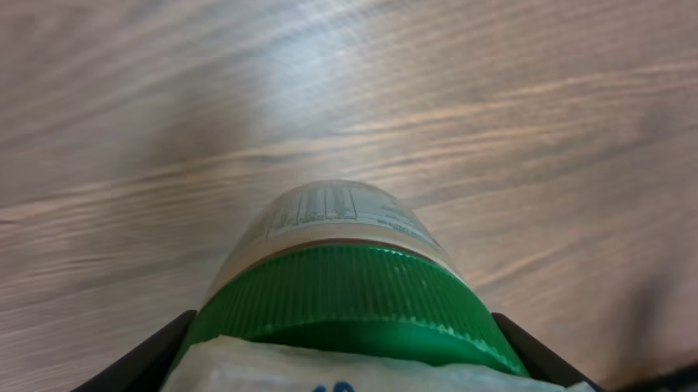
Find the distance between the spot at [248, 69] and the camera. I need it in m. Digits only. 0.294
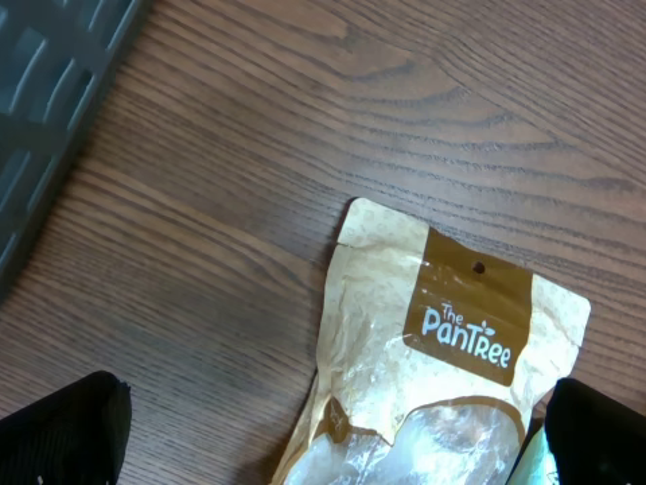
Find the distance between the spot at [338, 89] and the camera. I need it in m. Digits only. 0.231
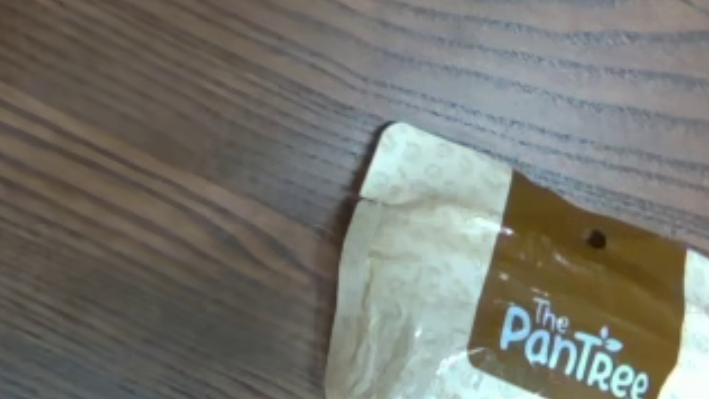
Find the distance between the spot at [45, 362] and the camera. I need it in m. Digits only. 0.232
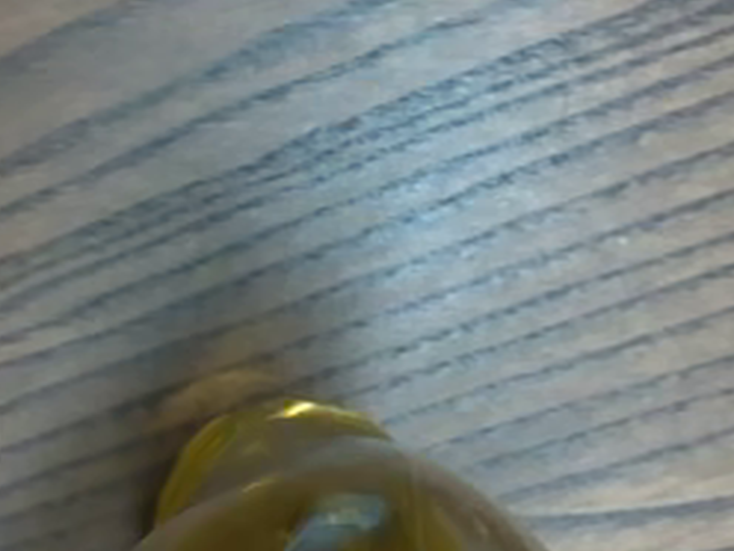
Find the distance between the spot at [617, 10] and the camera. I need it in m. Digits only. 0.196
